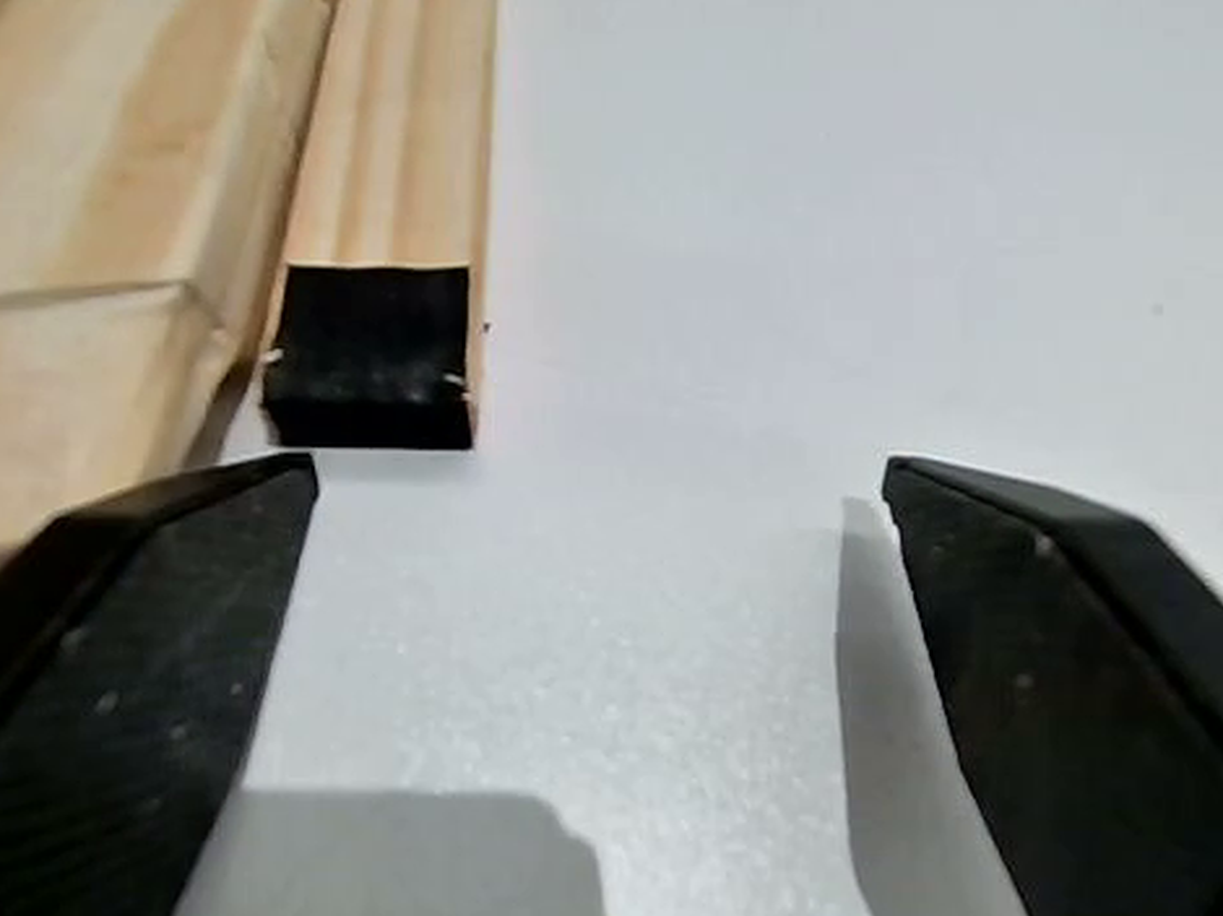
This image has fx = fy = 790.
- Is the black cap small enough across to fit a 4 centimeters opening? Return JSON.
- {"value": true}
